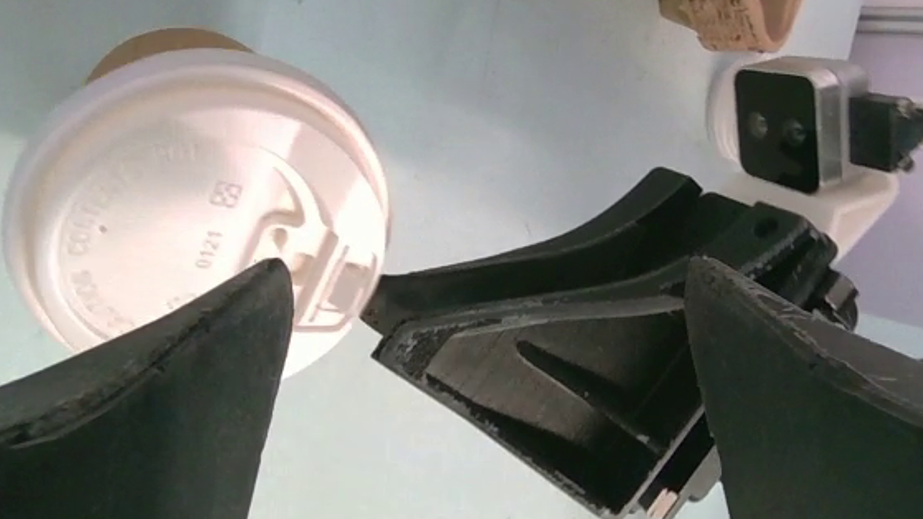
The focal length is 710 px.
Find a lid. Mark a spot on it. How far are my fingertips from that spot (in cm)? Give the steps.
Where the fingertips would meet: pixel (486, 271), depth ≈ 14.9 cm
Lid: pixel (200, 171), depth ≈ 15.2 cm
Ahead = object depth - fingertip depth = 15.2 - 14.9 = 0.3 cm
Right of the fingertips ≈ -6.1 cm
Down from the fingertips ≈ -2.1 cm
Total distance = sqrt(ahead^2 + right^2 + down^2) = sqrt(0.3^2 + (-6.1)^2 + (-2.1)^2) = 6.5 cm
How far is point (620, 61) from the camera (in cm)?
48.3
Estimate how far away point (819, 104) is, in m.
0.224
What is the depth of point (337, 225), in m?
0.173
